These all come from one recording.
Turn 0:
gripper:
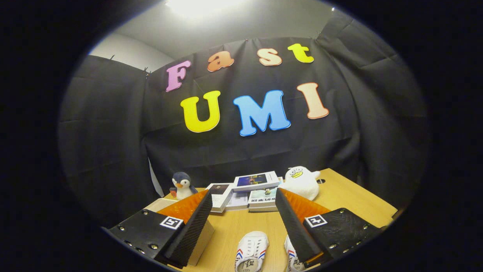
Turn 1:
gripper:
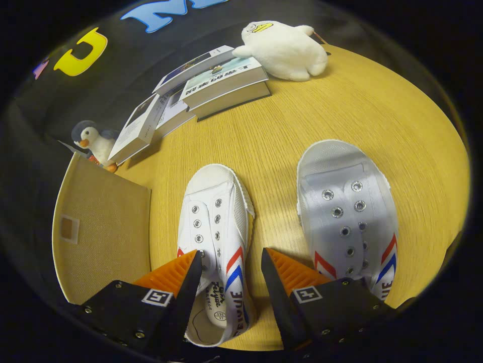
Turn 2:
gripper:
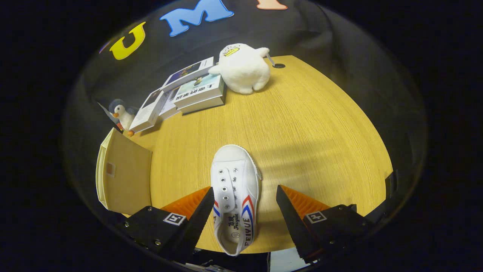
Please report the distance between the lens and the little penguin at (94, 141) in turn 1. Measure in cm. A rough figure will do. Maybe 35 cm.
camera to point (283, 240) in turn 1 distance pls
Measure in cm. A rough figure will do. Close to 16 cm.
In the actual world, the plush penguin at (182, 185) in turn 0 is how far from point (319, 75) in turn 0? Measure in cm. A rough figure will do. Best guess: 127 cm.
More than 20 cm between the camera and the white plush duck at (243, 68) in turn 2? Yes
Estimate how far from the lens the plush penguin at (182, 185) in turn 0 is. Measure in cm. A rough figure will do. I'd say 58 cm.
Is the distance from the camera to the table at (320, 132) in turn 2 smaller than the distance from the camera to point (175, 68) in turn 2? Yes
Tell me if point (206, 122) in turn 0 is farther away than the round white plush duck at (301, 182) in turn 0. Yes
